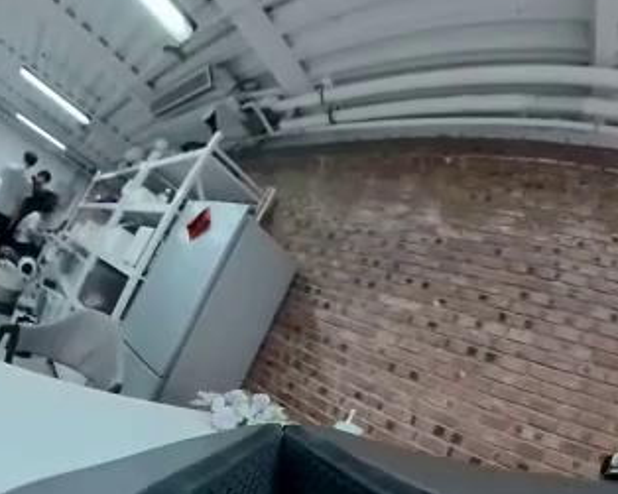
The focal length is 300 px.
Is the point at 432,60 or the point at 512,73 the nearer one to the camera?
the point at 512,73

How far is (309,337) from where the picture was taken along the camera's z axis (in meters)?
1.54

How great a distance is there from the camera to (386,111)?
1.77 meters

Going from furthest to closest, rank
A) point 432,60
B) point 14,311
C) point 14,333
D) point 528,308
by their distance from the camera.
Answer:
point 14,311 → point 432,60 → point 528,308 → point 14,333

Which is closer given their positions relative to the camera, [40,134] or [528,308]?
[528,308]

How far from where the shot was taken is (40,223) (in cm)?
382.5

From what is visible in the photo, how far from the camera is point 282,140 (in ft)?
8.82

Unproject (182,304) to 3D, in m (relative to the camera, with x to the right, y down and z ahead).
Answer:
(-0.563, 0.249, 1.228)

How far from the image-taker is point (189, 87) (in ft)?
7.99

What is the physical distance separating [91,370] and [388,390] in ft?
4.26

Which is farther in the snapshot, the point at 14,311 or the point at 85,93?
the point at 85,93

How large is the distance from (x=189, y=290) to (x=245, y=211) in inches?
17.16

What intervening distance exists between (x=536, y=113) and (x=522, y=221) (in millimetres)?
618

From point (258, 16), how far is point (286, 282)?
1836mm

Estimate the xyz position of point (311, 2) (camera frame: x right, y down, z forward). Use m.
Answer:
(0.051, -1.592, 1.681)

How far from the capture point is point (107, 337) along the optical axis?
1078 millimetres

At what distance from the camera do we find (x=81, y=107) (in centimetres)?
331.9

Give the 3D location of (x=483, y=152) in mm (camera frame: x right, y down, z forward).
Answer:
(1017, -563, 1620)

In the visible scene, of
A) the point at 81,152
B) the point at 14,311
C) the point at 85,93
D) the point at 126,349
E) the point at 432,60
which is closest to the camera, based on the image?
the point at 126,349

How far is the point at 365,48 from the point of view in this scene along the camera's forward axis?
1.88m

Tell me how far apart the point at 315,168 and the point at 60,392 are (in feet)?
6.86

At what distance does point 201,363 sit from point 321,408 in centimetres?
61.6

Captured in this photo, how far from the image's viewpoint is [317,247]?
1844 millimetres
